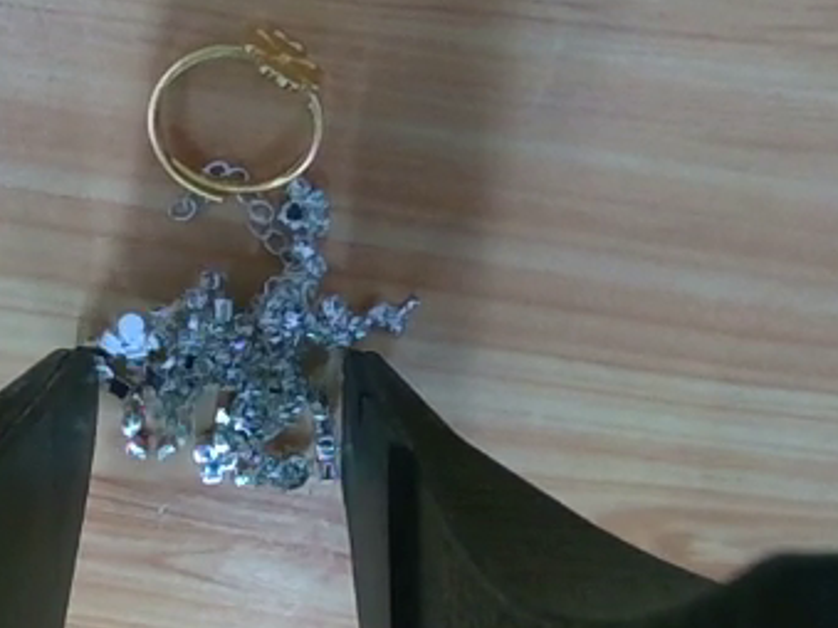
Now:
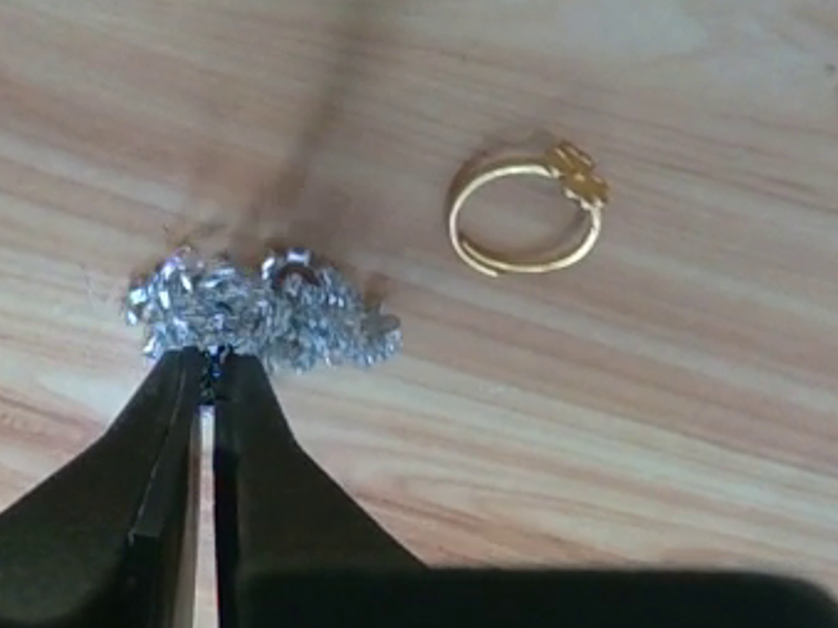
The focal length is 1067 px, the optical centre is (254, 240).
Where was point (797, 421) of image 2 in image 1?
[691, 317]
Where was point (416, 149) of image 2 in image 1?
[119, 40]
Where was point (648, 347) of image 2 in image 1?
[476, 247]
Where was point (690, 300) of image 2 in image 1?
[503, 176]
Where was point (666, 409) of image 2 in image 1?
[526, 326]
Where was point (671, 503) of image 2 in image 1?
[577, 451]
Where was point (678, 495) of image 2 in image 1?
[583, 440]
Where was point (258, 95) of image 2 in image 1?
out of view
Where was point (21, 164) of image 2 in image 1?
out of view
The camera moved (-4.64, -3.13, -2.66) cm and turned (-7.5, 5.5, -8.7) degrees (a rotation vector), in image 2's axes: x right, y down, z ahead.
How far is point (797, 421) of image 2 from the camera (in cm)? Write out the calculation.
Match in image 1: (691, 317)
Lens distortion: small
Corrected for the turn = (691, 317) rotated by (7.5, -5.5, 8.7) degrees = (569, 233)
Disparity in x = 569 - 797 = -228 px
Pixels from centre = 569 - 254 = 315 px
Depth = (focal length · move right - pixels from centre · move ahead) / disparity = (1067 · (-4.64) - 315 · (-2.66)) / (-228) = (-4950.88 - (-837.9)) / (-228) = -4112.98 / (-228) = 18.0 cm
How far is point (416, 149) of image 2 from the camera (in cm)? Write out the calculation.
Match in image 1: (119, 40)
Lens distortion: small
Corrected for the turn = (119, 40) rotated by (7.5, -5.5, 8.7) degrees = (52, -141)
Disparity in x = 52 - 416 = -364 px
Pixels from centre = 52 - 254 = -202 px
Depth = (focal length · move right - pixels from centre · move ahead) / disparity = (1067 · (-4.64) - (-202) · (-2.66)) / (-364) = (-4950.88 - 537.32) / (-364) = -5488.2 / (-364) = 15.1 cm
